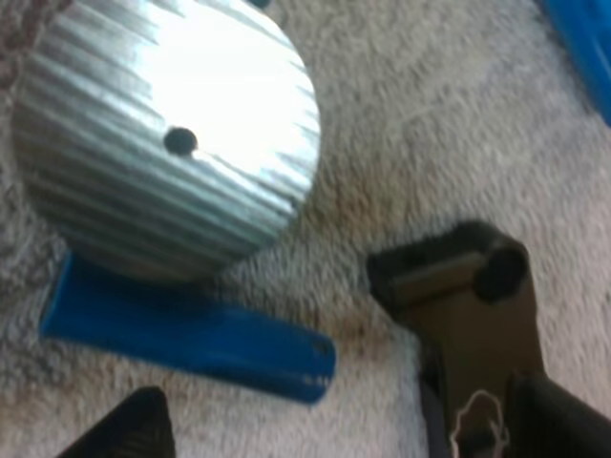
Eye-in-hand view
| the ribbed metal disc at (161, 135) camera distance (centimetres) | 9.5 |
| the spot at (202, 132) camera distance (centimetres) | 9.7 |
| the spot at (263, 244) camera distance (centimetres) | 10.9 |
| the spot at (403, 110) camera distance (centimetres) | 13.7 |
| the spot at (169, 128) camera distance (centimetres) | 9.5 |
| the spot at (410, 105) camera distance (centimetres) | 13.8 |
